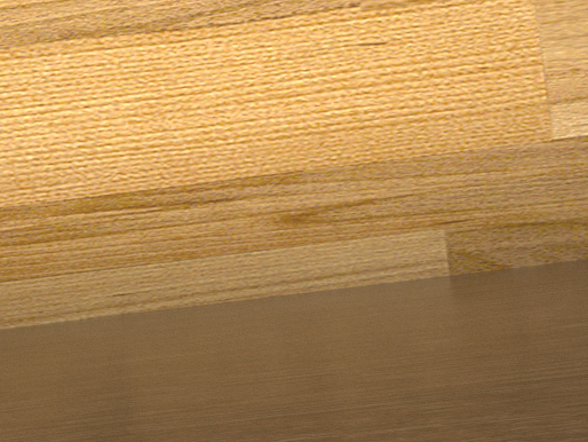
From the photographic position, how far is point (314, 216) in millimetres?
1256

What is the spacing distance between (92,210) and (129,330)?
0.80 ft

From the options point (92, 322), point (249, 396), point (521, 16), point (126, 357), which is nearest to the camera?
point (249, 396)

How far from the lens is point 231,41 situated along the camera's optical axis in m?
1.25

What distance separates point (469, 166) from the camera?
49.8 inches

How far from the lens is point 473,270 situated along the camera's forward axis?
1266 millimetres

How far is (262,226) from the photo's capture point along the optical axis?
1252mm

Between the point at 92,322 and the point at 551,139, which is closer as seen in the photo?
the point at 92,322

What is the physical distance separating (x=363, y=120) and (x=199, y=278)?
0.92 feet

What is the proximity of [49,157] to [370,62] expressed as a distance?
0.41 meters

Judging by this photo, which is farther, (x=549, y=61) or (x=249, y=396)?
(x=549, y=61)

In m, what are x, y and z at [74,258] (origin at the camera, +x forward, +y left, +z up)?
(1.24, 0.27, -0.05)

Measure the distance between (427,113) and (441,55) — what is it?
7cm

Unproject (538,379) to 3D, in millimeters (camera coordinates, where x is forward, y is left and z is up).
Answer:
(560, -131, -85)

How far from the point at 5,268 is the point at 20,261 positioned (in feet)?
0.07

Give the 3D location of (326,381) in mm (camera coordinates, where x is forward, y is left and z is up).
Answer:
(622, -19, -98)

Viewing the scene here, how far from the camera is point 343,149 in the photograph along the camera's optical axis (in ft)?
4.13

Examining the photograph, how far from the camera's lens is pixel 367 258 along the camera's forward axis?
1.26 metres

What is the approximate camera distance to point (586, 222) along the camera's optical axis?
1273mm

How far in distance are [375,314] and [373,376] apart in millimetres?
322

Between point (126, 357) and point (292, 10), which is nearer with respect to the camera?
point (126, 357)

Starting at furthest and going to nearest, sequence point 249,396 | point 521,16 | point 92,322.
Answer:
point 521,16 > point 92,322 > point 249,396

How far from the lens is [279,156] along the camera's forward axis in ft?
4.11
